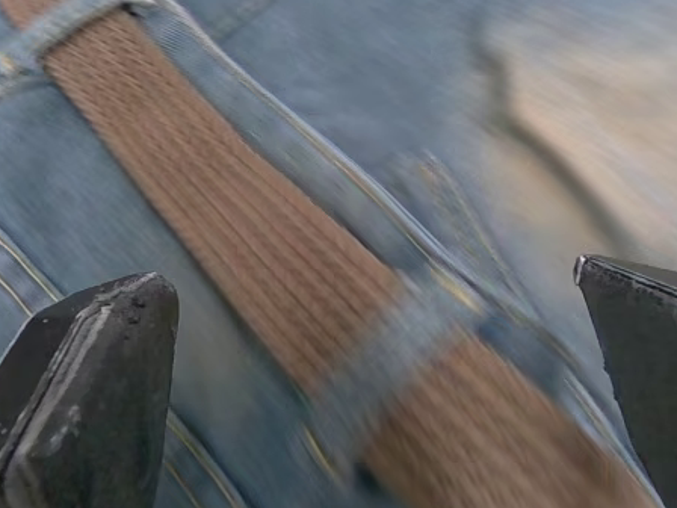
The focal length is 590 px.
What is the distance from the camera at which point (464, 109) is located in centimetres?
15.7

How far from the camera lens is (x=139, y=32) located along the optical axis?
0.160 metres

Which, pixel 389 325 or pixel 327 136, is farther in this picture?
pixel 327 136

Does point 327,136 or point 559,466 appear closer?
point 559,466

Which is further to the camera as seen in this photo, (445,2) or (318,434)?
(445,2)

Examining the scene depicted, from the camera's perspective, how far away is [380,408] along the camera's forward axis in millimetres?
108

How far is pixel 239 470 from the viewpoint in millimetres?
115

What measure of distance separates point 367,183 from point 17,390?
3.51 inches

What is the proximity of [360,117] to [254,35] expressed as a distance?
0.045m

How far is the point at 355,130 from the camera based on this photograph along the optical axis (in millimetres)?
154

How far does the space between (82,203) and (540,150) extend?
11.4cm

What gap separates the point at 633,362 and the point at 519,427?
2.4cm

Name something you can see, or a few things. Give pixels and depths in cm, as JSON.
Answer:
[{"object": "belt", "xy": [213, 213], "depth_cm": 12.8}]

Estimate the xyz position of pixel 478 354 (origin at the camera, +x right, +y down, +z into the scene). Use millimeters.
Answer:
(26, 19, 110)

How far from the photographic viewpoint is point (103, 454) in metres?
0.068

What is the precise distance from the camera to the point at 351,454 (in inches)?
4.26

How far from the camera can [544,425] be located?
0.329ft

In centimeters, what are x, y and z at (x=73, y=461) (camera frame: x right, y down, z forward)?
(-2.8, 2.2, 6.1)
